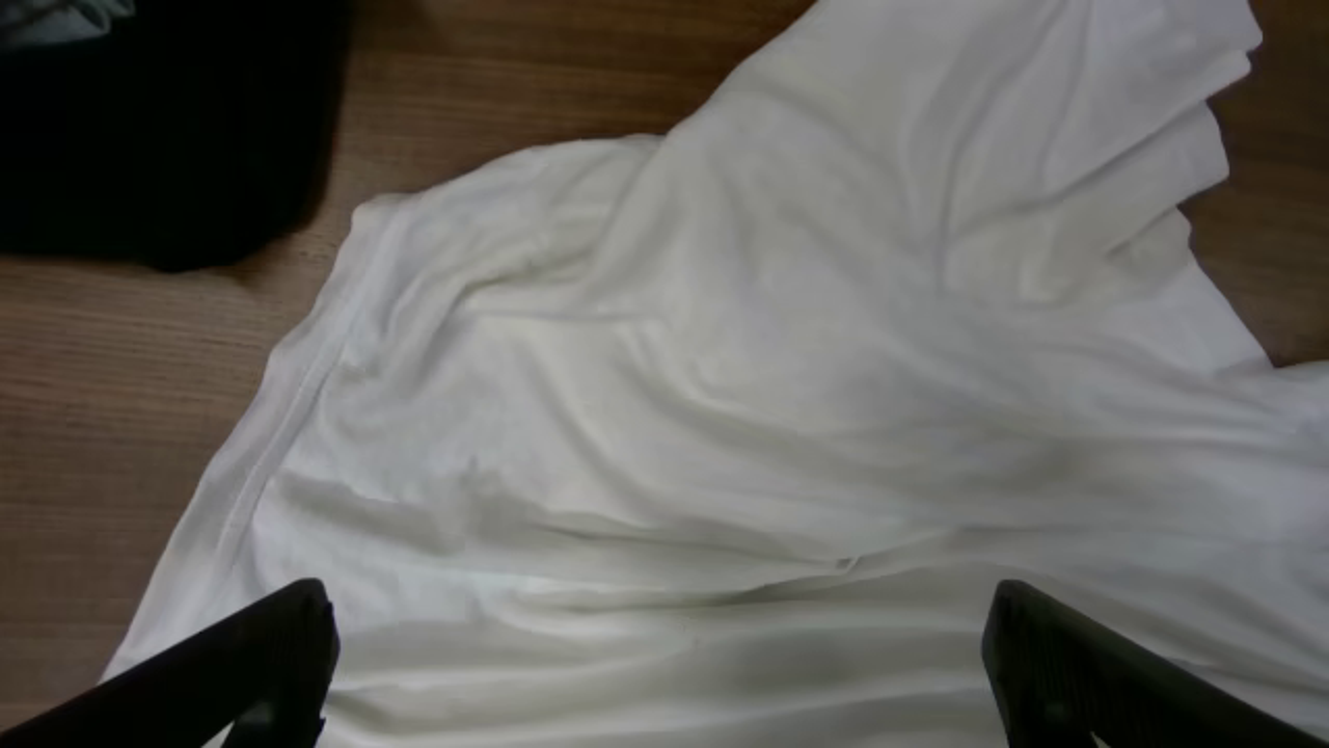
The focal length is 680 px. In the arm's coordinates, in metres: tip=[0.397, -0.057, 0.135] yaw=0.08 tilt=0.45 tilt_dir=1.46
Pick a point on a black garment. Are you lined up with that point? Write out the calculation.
Black garment: pixel (169, 117)
Where the gripper would land: (624, 462)
Gap right in the image ≈ -0.131 m
Gap up in the image ≈ 0.103 m
Image right, in the arm's axes = (cos(yaw), sin(yaw)) = (cos(0.08), sin(0.08)) = (0.997, 0.080)
Image up, in the arm's axes = (-sin(yaw), cos(yaw)) = (-0.080, 0.997)
Move = gap right · image right + gap up · image up = -0.131 · (0.997, 0.080) + 0.103 · (-0.080, 0.997) = (-0.139, 0.092) m
New position = tip + move = (0.397, -0.057) + (-0.139, 0.092) = (0.258, 0.035) m
Length of the move = √((-0.139)² + 0.092²) = 0.167 m
Lined up (within 0.02 m)? 0.167 ≥ 0.02, so no
